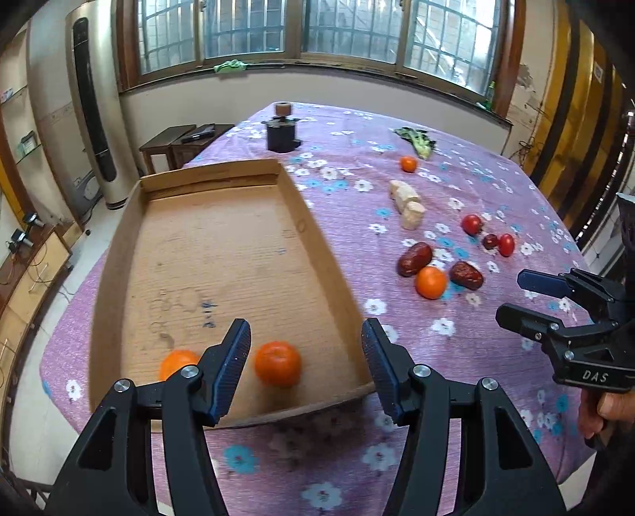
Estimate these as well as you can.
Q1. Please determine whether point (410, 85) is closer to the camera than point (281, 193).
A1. No

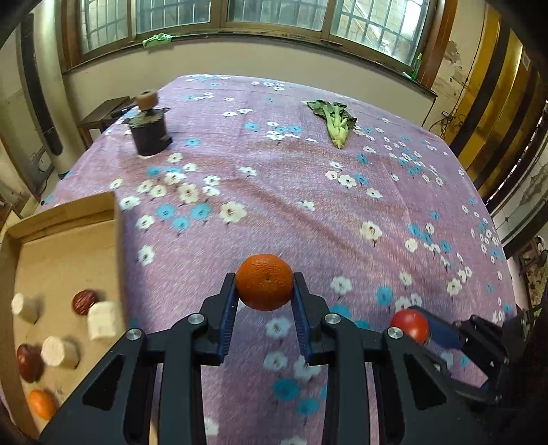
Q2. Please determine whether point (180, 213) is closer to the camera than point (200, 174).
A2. Yes

